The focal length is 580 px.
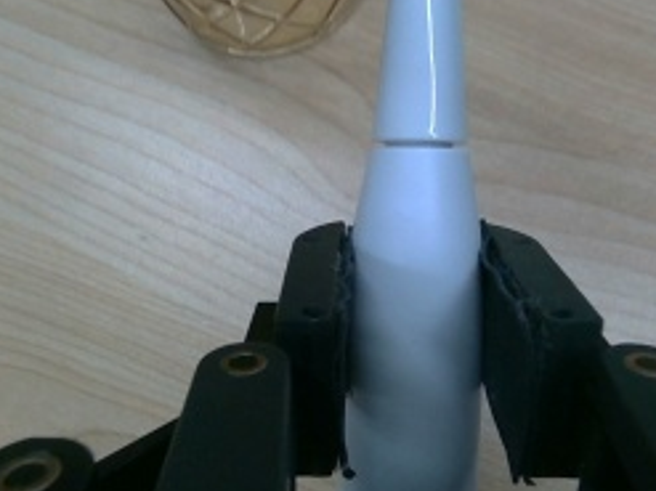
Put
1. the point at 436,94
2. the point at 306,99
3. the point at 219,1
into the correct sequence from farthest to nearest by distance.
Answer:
the point at 306,99, the point at 219,1, the point at 436,94

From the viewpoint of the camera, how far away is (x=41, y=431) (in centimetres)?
16.6

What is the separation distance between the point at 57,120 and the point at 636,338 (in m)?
0.18

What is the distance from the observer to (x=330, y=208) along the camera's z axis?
0.559 ft

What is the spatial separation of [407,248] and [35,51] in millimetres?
164

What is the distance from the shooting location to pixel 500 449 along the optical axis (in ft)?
0.49

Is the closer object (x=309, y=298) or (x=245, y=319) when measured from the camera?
(x=309, y=298)

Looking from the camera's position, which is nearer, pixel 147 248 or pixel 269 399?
pixel 269 399

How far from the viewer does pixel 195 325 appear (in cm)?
16.8

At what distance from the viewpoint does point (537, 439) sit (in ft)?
0.25

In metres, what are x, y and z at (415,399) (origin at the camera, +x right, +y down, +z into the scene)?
(0.014, 0.025, 0.093)

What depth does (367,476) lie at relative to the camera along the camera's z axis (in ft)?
0.32

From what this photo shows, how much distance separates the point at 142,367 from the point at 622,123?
0.513ft

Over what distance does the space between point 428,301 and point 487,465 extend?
0.08 meters

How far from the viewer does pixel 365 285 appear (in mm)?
94

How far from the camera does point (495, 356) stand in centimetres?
9.0

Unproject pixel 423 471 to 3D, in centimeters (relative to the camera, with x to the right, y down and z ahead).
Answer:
(1.6, 3.7, 9.5)

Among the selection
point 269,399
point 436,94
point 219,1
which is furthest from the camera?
point 219,1

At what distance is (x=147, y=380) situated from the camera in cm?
16.6

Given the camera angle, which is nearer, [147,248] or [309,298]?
[309,298]

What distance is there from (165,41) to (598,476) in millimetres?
176

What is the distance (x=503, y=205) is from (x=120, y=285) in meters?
0.11

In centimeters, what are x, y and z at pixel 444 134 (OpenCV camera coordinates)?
(1.9, -1.8, 9.1)
